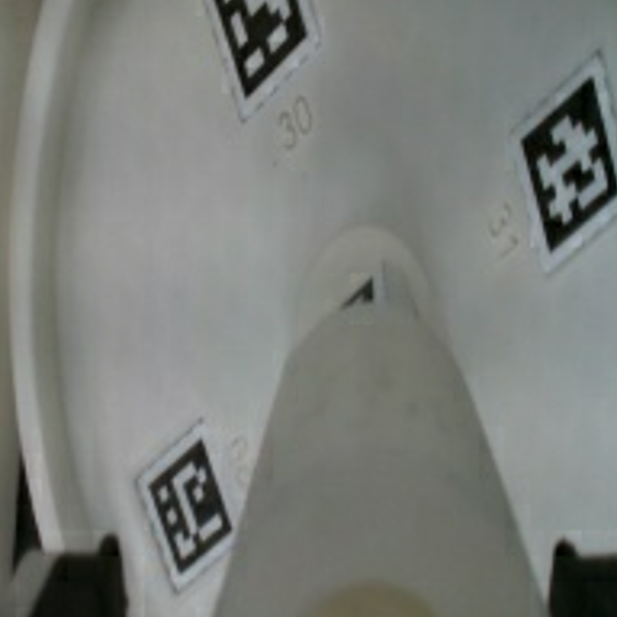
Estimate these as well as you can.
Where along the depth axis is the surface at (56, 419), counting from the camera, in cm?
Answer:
15.2 cm.
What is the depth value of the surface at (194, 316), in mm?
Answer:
152 mm.
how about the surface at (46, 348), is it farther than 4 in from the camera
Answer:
Yep.
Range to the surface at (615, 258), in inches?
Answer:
5.6 in.
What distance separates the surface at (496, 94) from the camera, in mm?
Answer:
139 mm.
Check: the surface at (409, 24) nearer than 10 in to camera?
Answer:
Yep.
